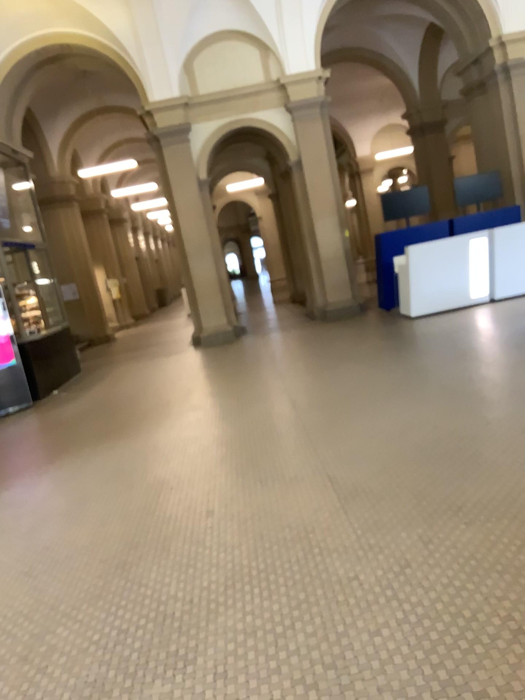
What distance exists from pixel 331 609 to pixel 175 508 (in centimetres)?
159

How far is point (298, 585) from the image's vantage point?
2.61m

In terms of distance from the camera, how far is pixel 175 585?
2822mm

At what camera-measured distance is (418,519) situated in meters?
2.97

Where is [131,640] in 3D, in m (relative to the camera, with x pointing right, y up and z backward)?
(-0.55, -1.22, -2.46)

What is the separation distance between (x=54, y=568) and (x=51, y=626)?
1.95ft

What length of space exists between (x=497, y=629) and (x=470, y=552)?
0.51 meters

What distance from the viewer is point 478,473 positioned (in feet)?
11.1

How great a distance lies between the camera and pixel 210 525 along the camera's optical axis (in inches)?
134

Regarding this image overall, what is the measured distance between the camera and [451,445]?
3855 millimetres

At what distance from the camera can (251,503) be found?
3590mm

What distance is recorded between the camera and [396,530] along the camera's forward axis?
2.91 meters

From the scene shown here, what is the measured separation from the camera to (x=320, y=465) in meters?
3.98

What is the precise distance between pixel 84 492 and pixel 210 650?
2402 mm

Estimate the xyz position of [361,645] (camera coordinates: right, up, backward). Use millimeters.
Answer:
(354, -1079, -2139)

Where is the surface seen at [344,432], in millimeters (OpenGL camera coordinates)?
(623, -647, -4531)
